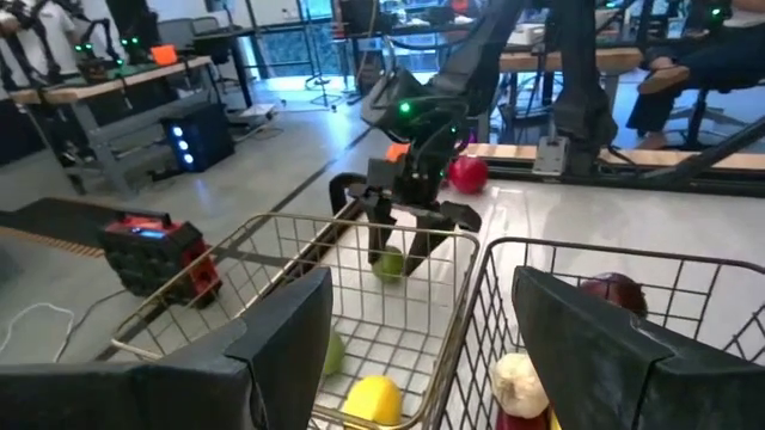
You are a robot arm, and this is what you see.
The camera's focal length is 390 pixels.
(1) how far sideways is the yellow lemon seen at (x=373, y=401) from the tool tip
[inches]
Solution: left by 0.9 in
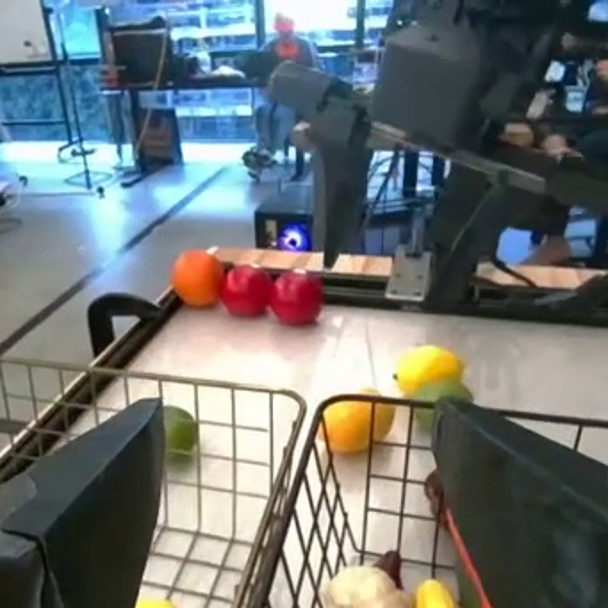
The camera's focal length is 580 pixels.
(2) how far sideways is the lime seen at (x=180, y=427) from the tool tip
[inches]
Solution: left by 2.7 in
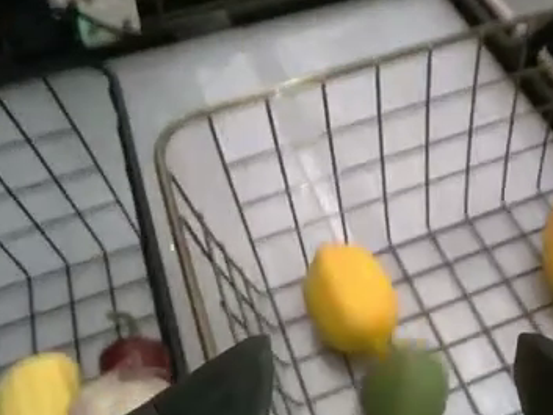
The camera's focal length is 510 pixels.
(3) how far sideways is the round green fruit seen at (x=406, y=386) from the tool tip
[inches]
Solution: right by 0.8 in
